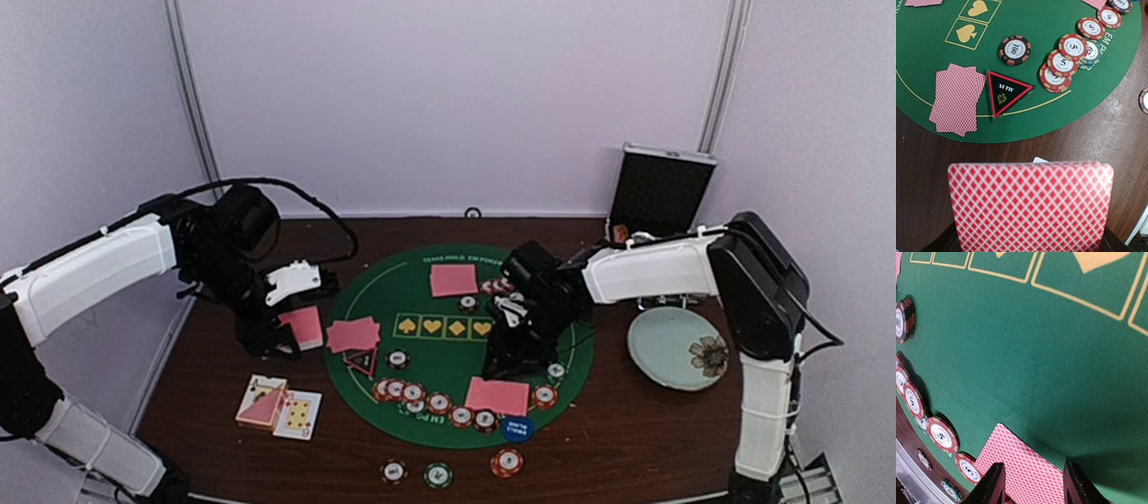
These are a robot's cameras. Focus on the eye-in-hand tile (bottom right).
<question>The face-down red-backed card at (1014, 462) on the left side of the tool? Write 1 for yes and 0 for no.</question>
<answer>1</answer>
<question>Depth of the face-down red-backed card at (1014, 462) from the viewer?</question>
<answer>About 11.1cm.</answer>
